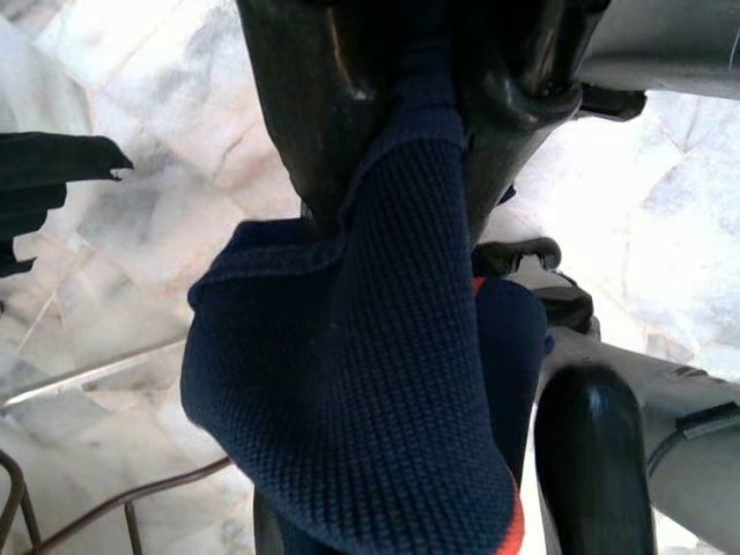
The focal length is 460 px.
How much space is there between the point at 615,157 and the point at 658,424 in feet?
1.873

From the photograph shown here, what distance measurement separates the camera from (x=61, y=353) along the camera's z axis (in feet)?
3.077

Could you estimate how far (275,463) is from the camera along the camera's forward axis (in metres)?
0.057

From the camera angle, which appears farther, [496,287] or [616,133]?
[616,133]

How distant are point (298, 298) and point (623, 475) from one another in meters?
0.069

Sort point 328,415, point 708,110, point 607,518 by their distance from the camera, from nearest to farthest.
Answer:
point 328,415 < point 607,518 < point 708,110

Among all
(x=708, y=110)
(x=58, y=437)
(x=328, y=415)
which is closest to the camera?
(x=328, y=415)

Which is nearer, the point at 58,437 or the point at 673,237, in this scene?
the point at 673,237

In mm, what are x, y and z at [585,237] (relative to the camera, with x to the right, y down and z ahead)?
(348, -77, 752)

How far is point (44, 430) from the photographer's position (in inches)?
39.37

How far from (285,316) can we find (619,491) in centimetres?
7.0

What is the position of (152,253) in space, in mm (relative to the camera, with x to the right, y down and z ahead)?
(-402, -57, 850)

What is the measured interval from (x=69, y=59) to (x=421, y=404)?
951 millimetres

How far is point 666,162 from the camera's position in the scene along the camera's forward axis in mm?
703

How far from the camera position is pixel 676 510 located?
0.772 ft

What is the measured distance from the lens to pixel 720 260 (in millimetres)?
753

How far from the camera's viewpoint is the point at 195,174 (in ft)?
2.610

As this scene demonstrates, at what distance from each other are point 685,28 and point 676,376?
19.5 cm

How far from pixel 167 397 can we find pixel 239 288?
3.203 ft

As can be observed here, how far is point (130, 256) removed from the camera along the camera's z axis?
2.804 ft

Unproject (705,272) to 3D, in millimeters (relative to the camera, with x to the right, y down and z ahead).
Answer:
(552, -21, 761)

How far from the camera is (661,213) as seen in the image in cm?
73.1

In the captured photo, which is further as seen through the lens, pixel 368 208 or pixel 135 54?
pixel 135 54
